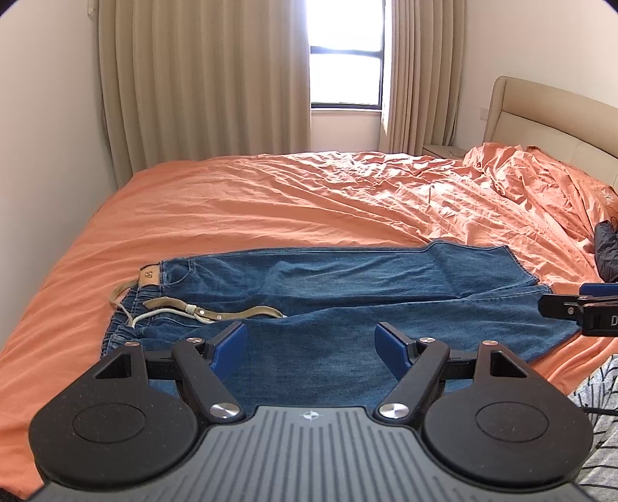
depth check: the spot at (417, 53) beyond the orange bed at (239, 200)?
Yes.

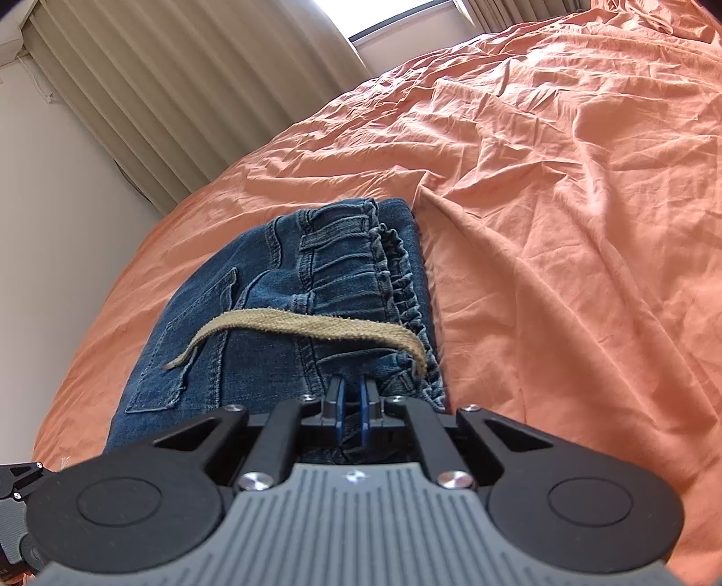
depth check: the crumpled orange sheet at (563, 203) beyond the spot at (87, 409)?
No.

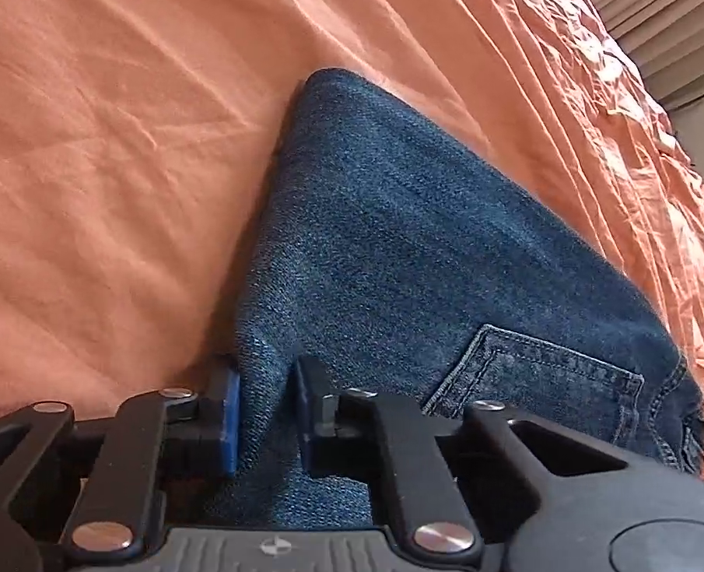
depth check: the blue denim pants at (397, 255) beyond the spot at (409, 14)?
No.

